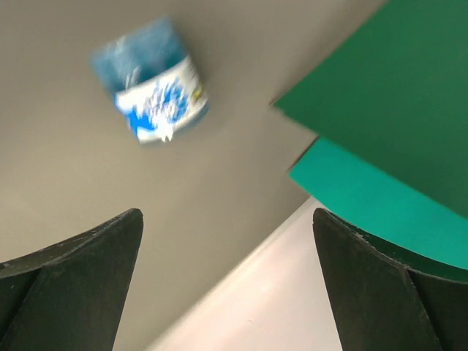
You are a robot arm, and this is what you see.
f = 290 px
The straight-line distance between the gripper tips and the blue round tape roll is 4.4 inches.
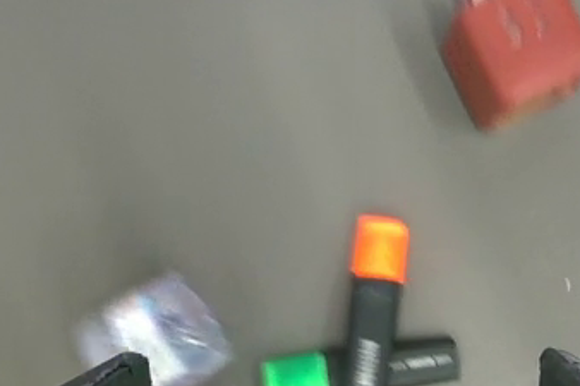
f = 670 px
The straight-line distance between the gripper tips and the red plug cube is 9.3 inches.
